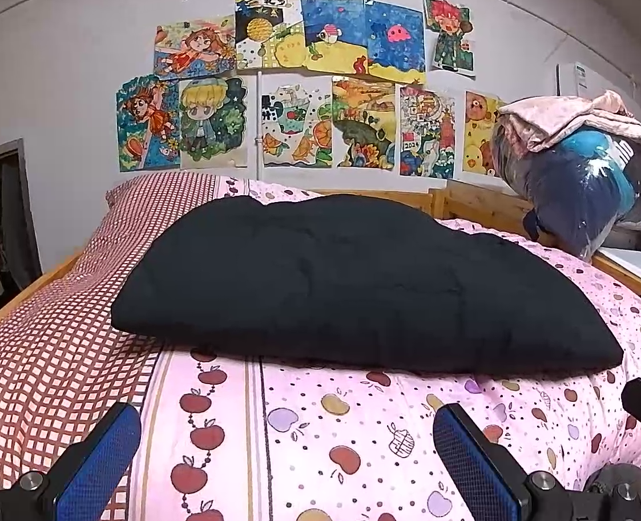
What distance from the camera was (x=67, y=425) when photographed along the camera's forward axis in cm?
16.5

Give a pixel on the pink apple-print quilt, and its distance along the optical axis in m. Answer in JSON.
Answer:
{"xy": [350, 508], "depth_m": 0.158}

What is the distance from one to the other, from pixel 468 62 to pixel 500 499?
1.659 meters

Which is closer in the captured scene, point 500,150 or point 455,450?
point 455,450

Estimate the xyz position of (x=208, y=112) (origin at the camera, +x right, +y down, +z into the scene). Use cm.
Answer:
(-39.8, -56.0, 118.6)

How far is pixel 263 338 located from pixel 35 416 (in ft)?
0.579

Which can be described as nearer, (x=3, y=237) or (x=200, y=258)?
(x=200, y=258)

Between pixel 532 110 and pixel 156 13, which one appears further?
pixel 156 13

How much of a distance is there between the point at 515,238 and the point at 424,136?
0.760 m

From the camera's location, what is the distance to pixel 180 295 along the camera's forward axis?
0.230 meters

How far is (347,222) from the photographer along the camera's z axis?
35.5 cm

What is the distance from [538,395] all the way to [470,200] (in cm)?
105.9

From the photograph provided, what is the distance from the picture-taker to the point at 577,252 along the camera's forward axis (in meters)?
0.657

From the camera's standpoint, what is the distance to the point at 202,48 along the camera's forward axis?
43.36 inches

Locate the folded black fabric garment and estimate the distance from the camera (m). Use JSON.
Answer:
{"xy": [350, 285], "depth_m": 0.253}

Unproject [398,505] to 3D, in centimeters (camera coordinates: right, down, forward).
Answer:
(5.0, 14.0, 16.7)

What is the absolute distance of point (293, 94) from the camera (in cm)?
122.4

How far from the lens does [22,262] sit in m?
1.174

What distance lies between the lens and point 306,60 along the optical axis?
46.75 inches
